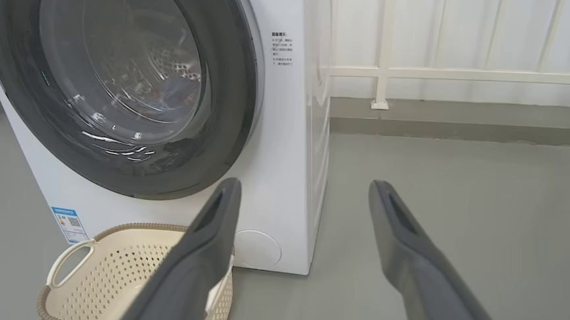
[request] The spot at pixel 176,33 further away than the low grey kerb at 500,122? Reply YES or NO.
[reply] NO.
[request] how far away is the spot at pixel 39,131 from the camera in this shot
Give it in millimeters. Tell me briefly.
[reply] Looks like 578 millimeters.
[request] Give me the range from the camera to the white metal railing at 466,73. Give it in millimeters. Tell me briefly.
[reply] About 1187 millimeters from the camera.
[request] Report the depth value at the spot at pixel 525,111. Give it in millimeters. Answer in a sentence.
[reply] The spot at pixel 525,111 sits about 1253 millimeters away.
[request] Find the distance between the spot at pixel 445,17 and the camera. Give it in millimeters. Tell me briefly.
[reply] 1119 millimeters from the camera.
[request] Camera-to-spot at pixel 412,140 range (millimeters)? Answer in a sentence.
[reply] That's 1206 millimeters.
[request] What depth does the camera see the spot at pixel 522,57 at (millimeters)? Tell me briefly.
[reply] Looks like 1151 millimeters.
[request] For the log: distance between the spot at pixel 498,77 and the white metal railing at 466,73 (millimeters)? Tell me briefly.
[reply] Looks like 118 millimeters.
